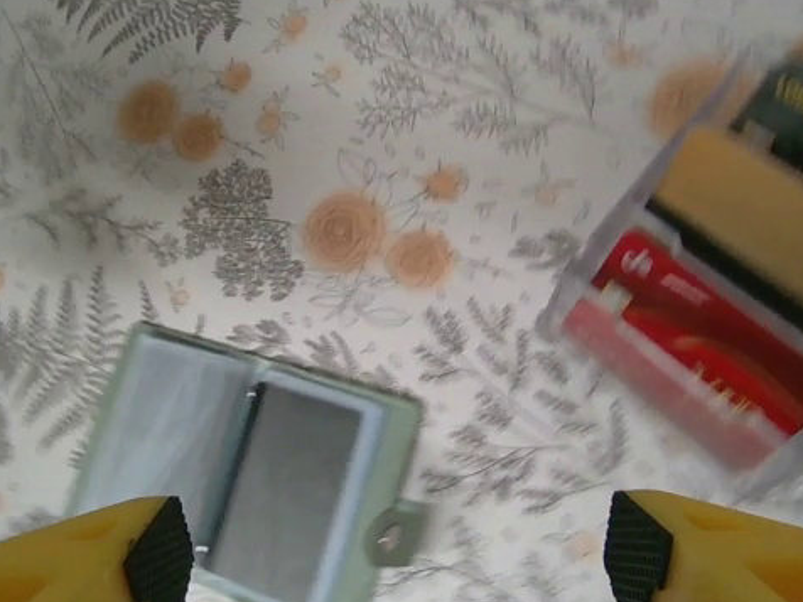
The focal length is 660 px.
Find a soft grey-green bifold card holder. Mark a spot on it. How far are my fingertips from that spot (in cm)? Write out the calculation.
Where the fingertips would meet: pixel (399, 523), depth ≈ 9.3 cm
Soft grey-green bifold card holder: pixel (282, 457), depth ≈ 29.2 cm
Ahead = object depth − fingertip depth = 29.2 − 9.3 = 19.9 cm
Right of the fingertips ≈ -4.9 cm
Down from the fingertips ≈ 4.7 cm
Straight-line distance = √(ahead² + right² + down²) = √(19.9² + (-4.9)² + 4.7²) = 21.0 cm
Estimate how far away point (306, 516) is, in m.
0.28
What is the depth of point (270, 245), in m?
0.33
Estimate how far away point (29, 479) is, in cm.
33.4
